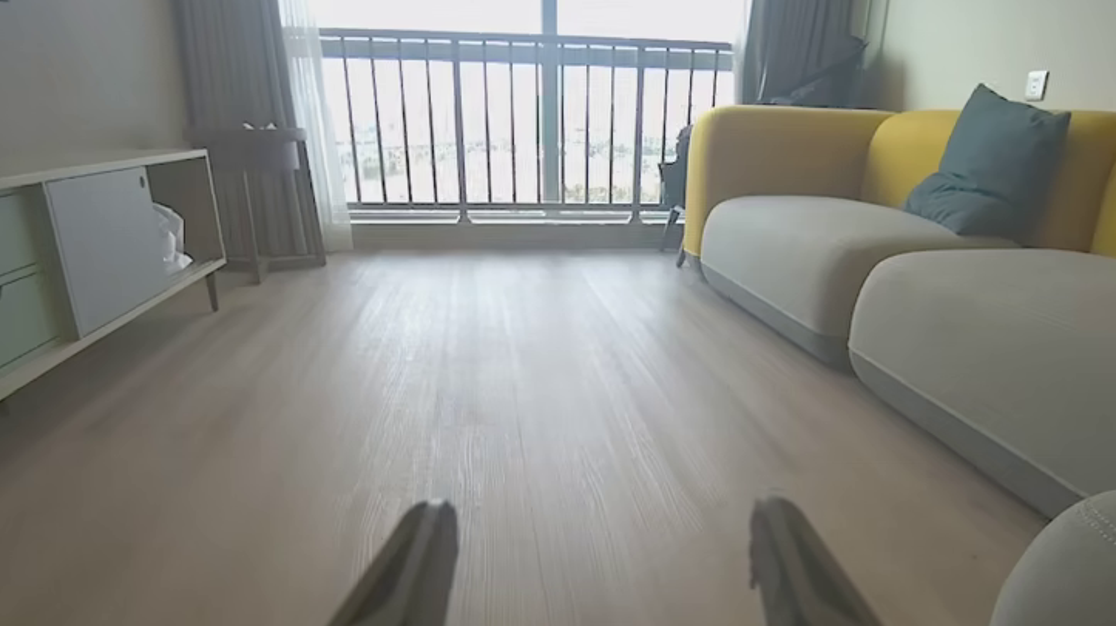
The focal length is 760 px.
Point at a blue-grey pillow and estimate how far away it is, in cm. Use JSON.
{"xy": [982, 196], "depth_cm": 171.0}
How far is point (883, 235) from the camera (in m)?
1.672
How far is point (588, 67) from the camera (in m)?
3.142
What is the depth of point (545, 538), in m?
1.121
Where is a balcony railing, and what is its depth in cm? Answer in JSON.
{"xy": [488, 119], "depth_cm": 316.4}
